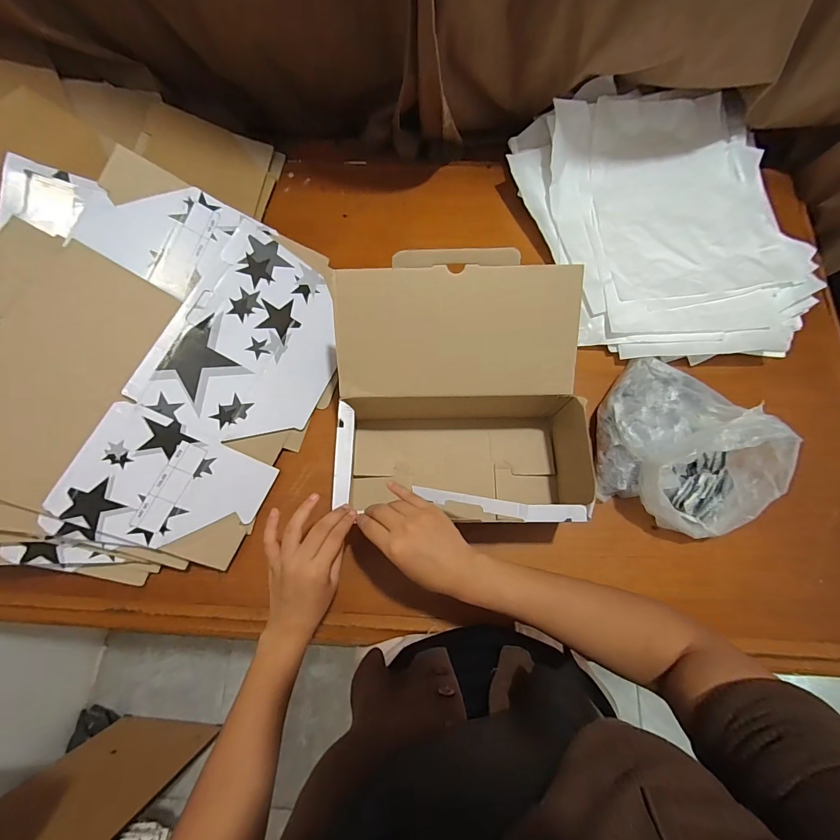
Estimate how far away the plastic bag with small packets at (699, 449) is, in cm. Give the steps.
Opposite edges: (598, 408), (785, 494)
Actual size ~ 25.8 cm
Apparent size = sqrt((785 - 598)**2 + (494 - 408)**2) = 206 px
Focal length ~ 380 px
Distance from the camera = focal length * actual size / apparent size = 380 * 25.8 / 206 = 47.6 cm
